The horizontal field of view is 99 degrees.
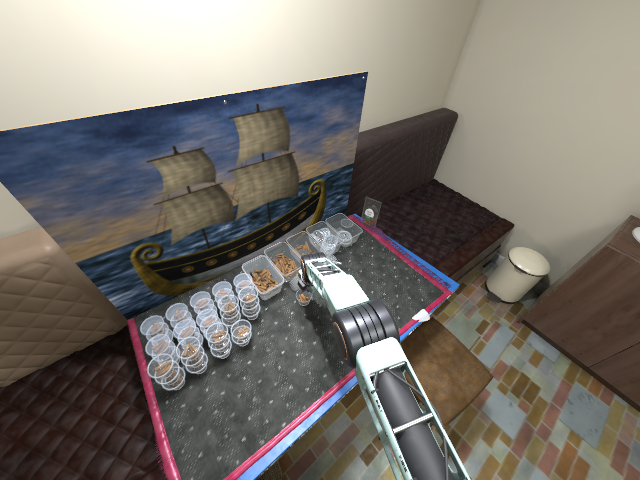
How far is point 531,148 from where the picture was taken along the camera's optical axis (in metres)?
1.772

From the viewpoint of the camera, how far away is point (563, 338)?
1.676 m

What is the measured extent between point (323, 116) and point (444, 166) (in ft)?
5.496

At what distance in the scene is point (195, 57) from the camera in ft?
3.239

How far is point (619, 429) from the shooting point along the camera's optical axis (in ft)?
4.853

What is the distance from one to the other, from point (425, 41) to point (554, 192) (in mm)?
1261

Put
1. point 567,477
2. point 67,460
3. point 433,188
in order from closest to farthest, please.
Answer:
1. point 67,460
2. point 567,477
3. point 433,188

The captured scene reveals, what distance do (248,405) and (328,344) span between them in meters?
0.327

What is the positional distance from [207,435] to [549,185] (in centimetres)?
227.3

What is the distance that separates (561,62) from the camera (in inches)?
59.26

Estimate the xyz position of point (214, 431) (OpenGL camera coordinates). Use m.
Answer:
(-0.313, -0.567, -0.804)

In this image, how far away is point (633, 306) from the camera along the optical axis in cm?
134.4

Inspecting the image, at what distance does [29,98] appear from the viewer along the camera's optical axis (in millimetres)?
805

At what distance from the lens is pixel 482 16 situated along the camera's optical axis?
5.593 ft

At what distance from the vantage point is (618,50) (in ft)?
4.368

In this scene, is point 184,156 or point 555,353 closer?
point 184,156

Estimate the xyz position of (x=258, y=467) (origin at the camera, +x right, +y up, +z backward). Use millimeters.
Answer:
(-171, -634, -757)

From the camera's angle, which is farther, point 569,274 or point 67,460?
point 569,274

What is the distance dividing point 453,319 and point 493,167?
115.0 centimetres

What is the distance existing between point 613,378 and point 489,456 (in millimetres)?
886

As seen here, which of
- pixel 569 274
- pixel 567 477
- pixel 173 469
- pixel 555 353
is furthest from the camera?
pixel 555 353

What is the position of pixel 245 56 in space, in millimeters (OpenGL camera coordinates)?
(-297, 732, -1083)
